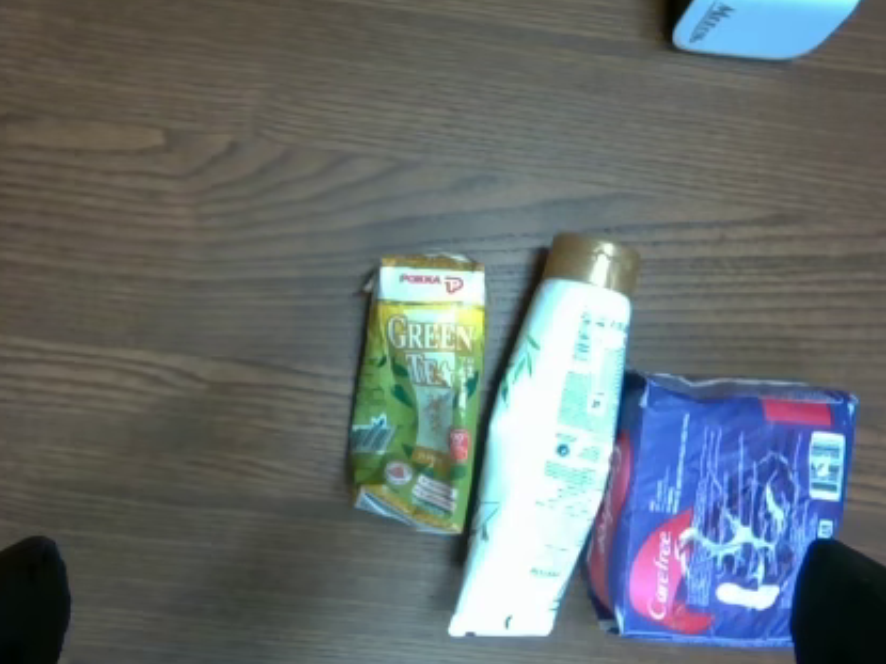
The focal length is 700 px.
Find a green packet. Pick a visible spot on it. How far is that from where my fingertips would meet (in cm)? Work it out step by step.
Where the fingertips would meet: at (411, 578), depth ≈ 9.5 cm
Green packet: at (419, 396), depth ≈ 34.0 cm
Forward = object depth - fingertip depth = 34.0 - 9.5 = 24.5 cm
Right of the fingertips ≈ 0.1 cm
Down from the fingertips ≈ -0.3 cm
Straight-line distance = sqrt(forward^2 + right^2 + down^2) = sqrt(24.5^2 + 0.1^2 + (-0.3)^2) = 24.5 cm
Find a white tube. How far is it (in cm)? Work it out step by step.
Position in the image: (551, 430)
Opposite edges: (511, 634), (590, 240)
Size in the image = sqrt((590 - 511)^2 + (634 - 240)^2) = 402 px
Physical size ≈ 20.6 cm
Depth = focal length * physical size / size in the image = 700 * 20.6 / 402 = 35.9 cm
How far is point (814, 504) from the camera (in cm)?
33.7
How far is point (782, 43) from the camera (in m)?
0.402
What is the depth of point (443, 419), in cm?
33.4
